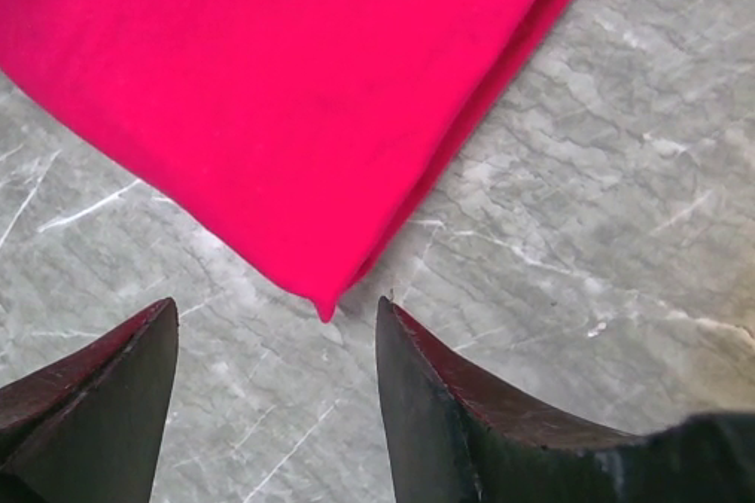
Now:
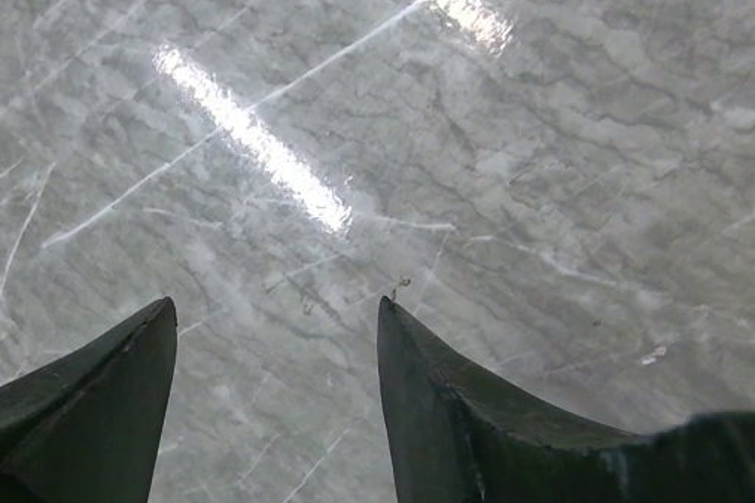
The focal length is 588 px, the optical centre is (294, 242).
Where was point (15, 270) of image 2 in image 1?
[5, 253]
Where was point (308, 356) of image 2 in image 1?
[307, 334]
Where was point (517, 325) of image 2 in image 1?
[491, 305]
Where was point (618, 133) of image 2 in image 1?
[576, 153]
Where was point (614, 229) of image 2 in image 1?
[570, 229]
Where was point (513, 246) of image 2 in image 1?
[490, 240]
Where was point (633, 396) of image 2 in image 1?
[580, 363]
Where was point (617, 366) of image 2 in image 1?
[568, 339]
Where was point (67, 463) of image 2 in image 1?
on the gripper
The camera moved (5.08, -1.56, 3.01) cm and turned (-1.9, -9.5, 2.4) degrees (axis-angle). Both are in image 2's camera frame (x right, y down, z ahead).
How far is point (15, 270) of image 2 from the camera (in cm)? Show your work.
Match in image 1: (5, 253)
Lens distortion: small
Corrected for the turn = (5, 253) rotated by (1.9, 9.5, -2.4) degrees = (118, 243)
Shift in x = 118 - 15 = 103 px
Pixels from centre = 118 - 294 = -176 px
Depth = (focal length · move right - pixels from centre · move ahead) / shift = (588 · 5.08 - (-176) · 3.01) / 103 = (2987.04 - (-529.76)) / 103 = 3516.8 / 103 = 34.1 cm
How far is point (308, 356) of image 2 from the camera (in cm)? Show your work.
Match in image 1: (307, 334)
Lens distortion: small
Corrected for the turn = (307, 334) rotated by (1.9, 9.5, -2.4) degrees = (409, 313)
Shift in x = 409 - 308 = 101 px
Pixels from centre = 409 - 294 = 115 px
Depth = (focal length · move right - pixels from centre · move ahead) / shift = (588 · 5.08 - 115 · 3.01) / 101 = (2987.04 - 346.15) / 101 = 2640.89 / 101 = 26.1 cm
